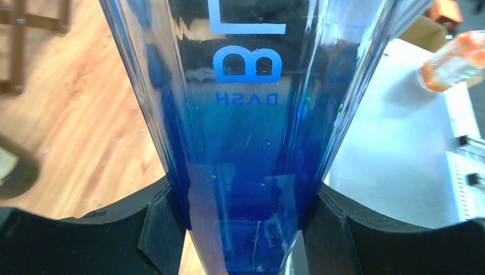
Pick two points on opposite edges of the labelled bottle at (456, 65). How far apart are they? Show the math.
Actual size ≈ 10.7 cm
Edges: (446, 44), (464, 80)
Size in the image = √((464 - 446)² + (80 - 44)²) = 40 px
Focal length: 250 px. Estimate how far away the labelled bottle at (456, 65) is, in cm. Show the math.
Depth = focal length · actual size / size in the image = 250 · 10.7 / 40 = 66.9 cm
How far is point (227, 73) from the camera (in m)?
0.06
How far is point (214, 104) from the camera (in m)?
0.07
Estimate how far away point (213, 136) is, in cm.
7.5
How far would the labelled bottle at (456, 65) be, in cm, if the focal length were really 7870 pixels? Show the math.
Depth = focal length · actual size / size in the image = 7870 · 10.7 / 40 = 2105.2 cm
